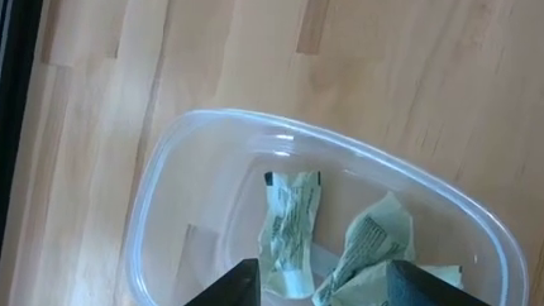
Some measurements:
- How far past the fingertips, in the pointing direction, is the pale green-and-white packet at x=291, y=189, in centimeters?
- Still 7.7 cm.
